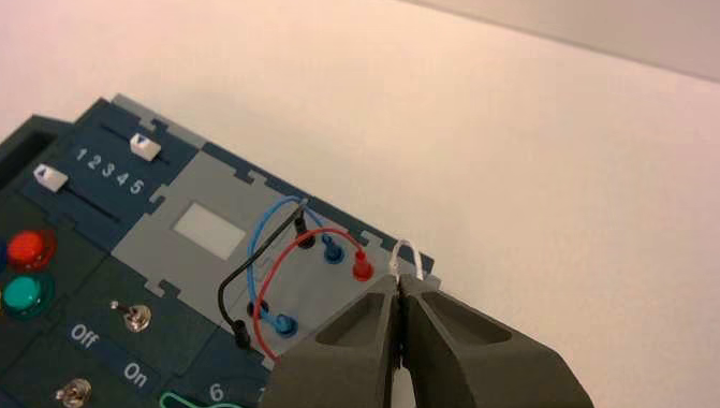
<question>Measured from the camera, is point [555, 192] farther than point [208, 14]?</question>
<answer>nope</answer>
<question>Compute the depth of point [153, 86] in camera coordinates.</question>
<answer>50.9 centimetres</answer>
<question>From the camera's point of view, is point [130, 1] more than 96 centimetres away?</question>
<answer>nope</answer>
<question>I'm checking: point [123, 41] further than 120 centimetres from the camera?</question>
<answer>nope</answer>
